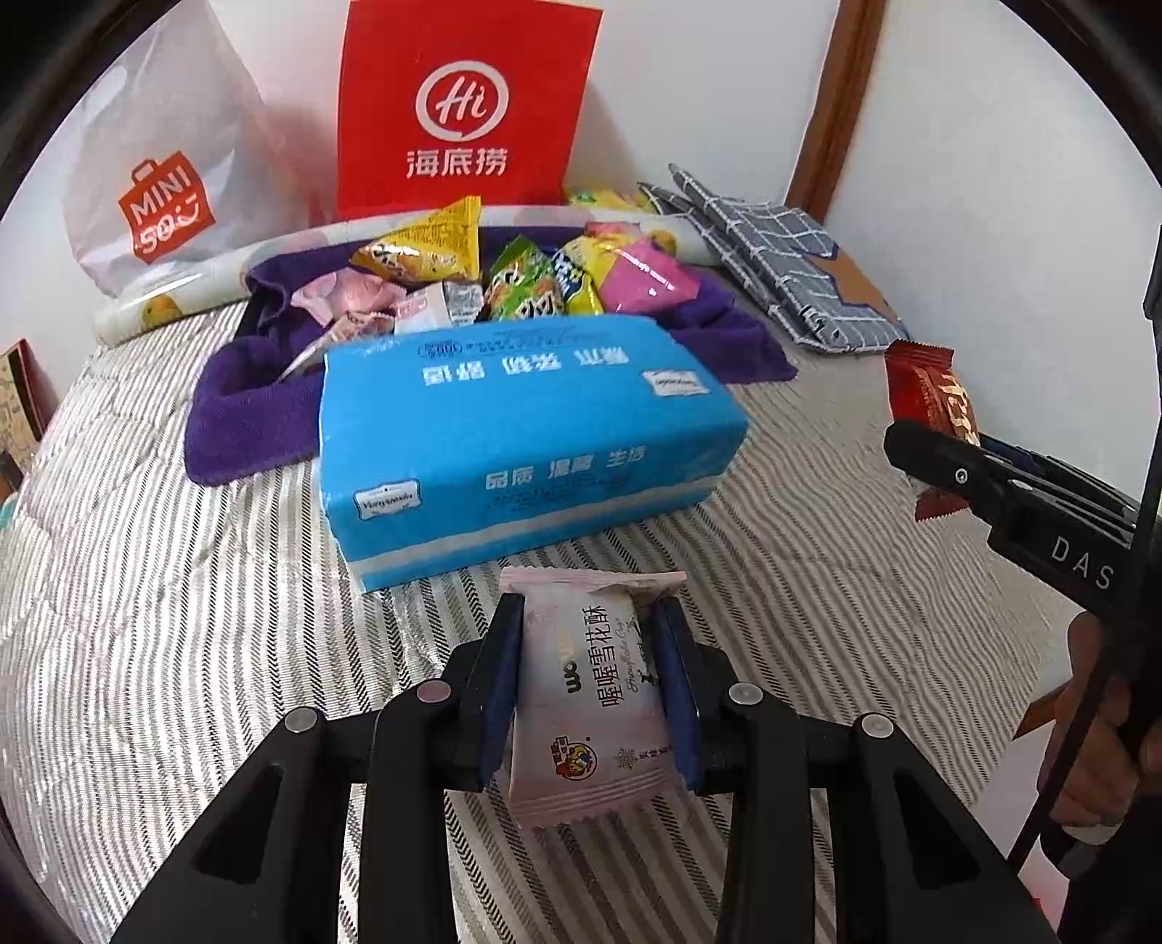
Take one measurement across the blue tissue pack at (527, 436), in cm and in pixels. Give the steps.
True size ~ 9.0 cm
Opposite edges: (499, 322), (554, 541)
Size in the image = sqrt((554 - 499)**2 + (541 - 322)**2) = 226 px
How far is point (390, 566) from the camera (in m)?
0.140
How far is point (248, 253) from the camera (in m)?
0.246
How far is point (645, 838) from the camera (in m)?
0.110
